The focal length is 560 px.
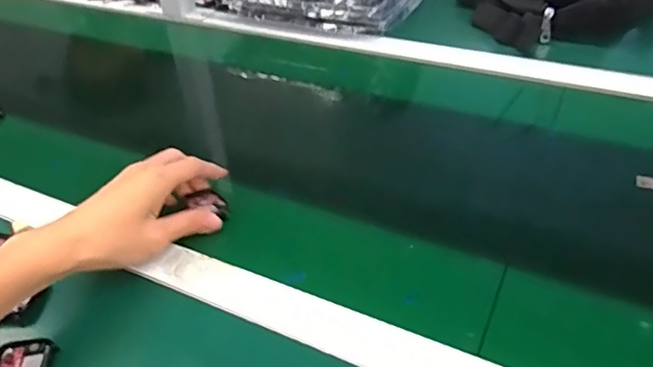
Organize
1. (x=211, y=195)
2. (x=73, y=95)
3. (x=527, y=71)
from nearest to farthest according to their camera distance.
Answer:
(x=211, y=195)
(x=527, y=71)
(x=73, y=95)

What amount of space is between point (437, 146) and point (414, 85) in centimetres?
10.7

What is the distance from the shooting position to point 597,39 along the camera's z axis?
0.791 metres

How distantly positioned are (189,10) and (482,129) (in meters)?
0.501

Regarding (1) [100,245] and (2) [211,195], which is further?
(2) [211,195]

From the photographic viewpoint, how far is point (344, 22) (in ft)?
2.648

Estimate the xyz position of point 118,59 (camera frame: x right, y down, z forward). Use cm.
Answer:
(-58.1, -34.7, 152.6)

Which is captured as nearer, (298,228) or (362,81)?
(362,81)

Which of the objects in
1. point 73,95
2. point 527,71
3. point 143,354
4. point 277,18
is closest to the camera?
point 143,354

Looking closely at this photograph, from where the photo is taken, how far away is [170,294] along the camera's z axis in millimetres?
457

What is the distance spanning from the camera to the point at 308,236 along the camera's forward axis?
3.504ft

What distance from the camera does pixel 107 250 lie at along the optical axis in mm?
434

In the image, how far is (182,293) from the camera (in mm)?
455

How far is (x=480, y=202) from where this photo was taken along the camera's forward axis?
93.4cm

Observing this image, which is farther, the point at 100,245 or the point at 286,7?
the point at 286,7

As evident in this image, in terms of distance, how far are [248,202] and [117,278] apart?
2.079 ft

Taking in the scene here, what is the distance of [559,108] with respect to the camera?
853 millimetres

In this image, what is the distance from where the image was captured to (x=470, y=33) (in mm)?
823

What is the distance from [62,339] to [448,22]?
0.676 metres

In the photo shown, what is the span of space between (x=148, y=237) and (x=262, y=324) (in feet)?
0.393

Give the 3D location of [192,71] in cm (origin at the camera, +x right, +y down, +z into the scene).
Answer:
(-23.1, -19.2, 94.9)

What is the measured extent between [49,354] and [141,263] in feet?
0.311

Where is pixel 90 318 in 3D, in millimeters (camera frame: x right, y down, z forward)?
(-198, 112, 461)
